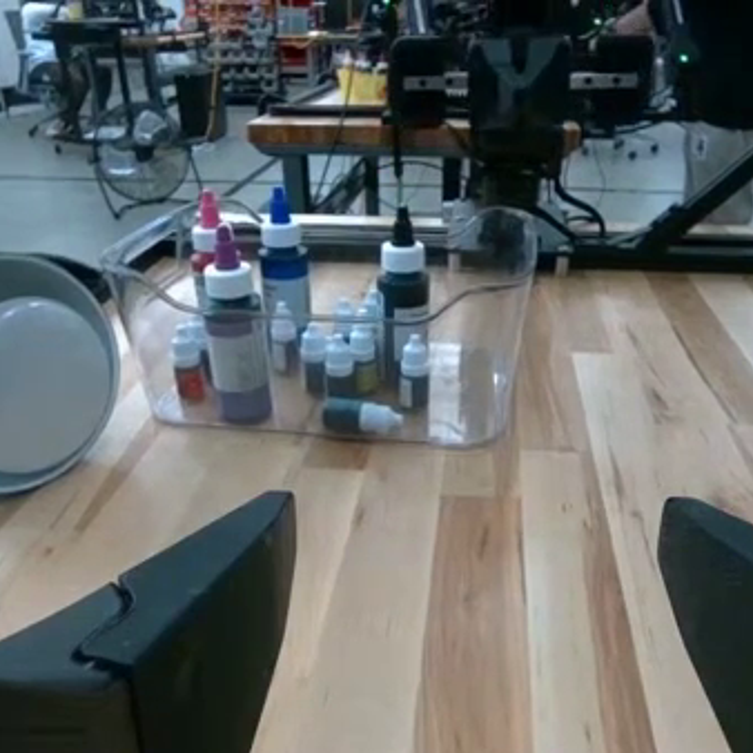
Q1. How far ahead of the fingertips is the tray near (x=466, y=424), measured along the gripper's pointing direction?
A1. 30.9 centimetres forward.

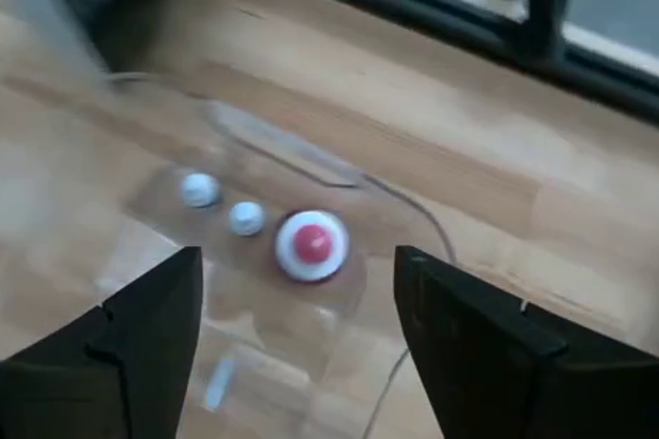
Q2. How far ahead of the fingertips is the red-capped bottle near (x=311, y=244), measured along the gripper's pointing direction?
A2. 9.4 centimetres forward.

